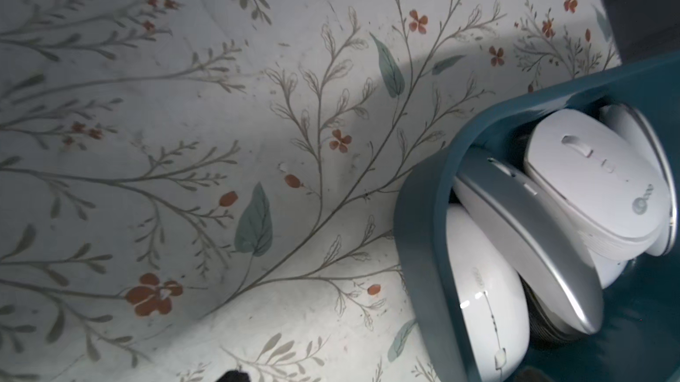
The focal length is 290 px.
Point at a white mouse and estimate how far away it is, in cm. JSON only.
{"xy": [487, 281], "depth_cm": 14.1}
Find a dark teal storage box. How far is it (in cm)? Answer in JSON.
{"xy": [673, 299], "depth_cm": 20.5}
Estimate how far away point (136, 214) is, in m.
0.125
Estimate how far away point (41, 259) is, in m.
0.113
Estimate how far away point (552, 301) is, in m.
0.141
